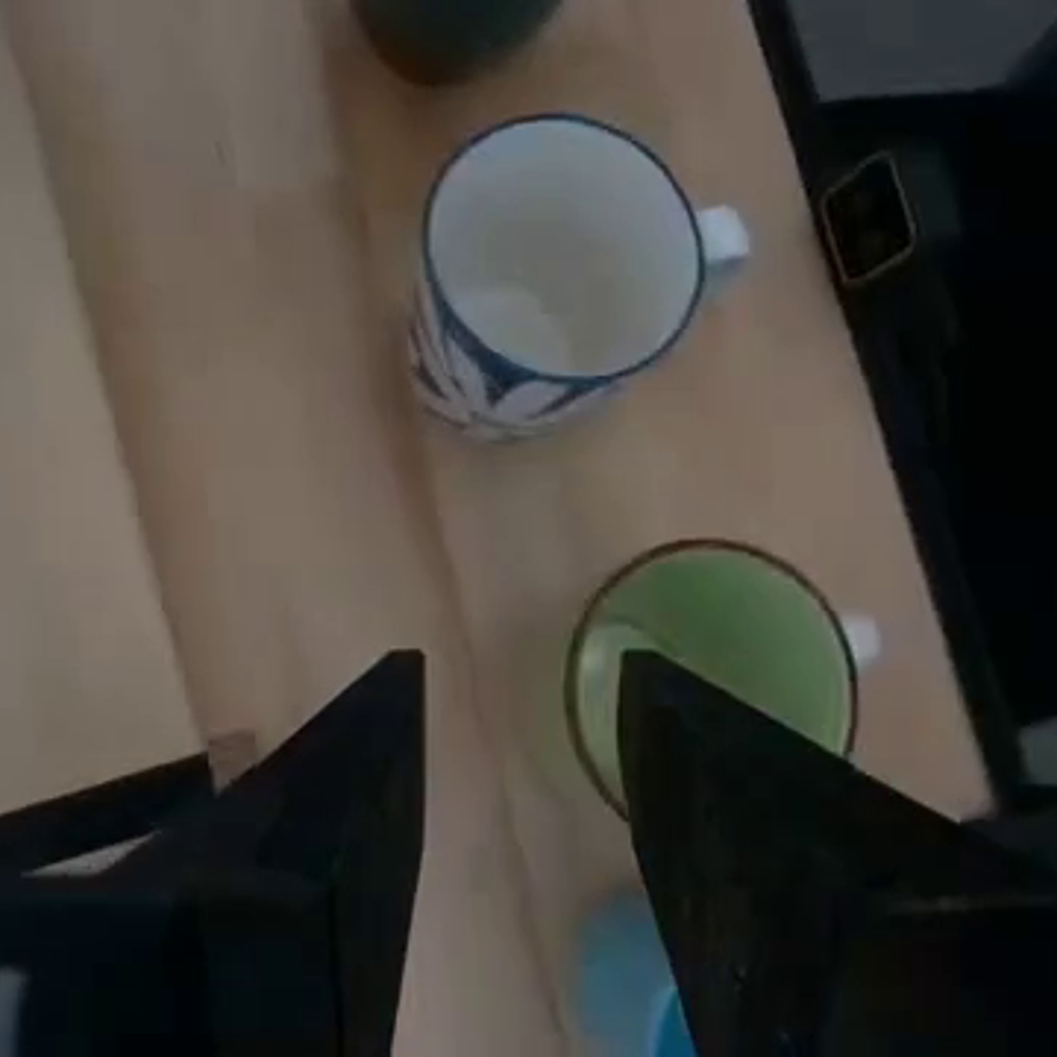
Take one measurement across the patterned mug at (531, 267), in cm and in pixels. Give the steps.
True size ≈ 8.2 cm
Edges: (432, 185), (648, 365)
Size in pixels = √((648 − 432)² + (365 − 185)²) = 281 px
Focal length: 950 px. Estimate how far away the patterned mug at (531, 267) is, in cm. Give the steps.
Distance from the camera = focal length × true size ÷ size in pixels = 950 × 8.2 ÷ 281 = 27.7 cm
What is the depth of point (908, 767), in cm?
39.3
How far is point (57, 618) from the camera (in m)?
0.199
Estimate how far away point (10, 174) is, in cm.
21.4
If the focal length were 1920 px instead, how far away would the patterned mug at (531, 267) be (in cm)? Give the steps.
Distance from the camera = focal length × true size ÷ size in pixels = 1920 × 8.2 ÷ 281 = 56.0 cm
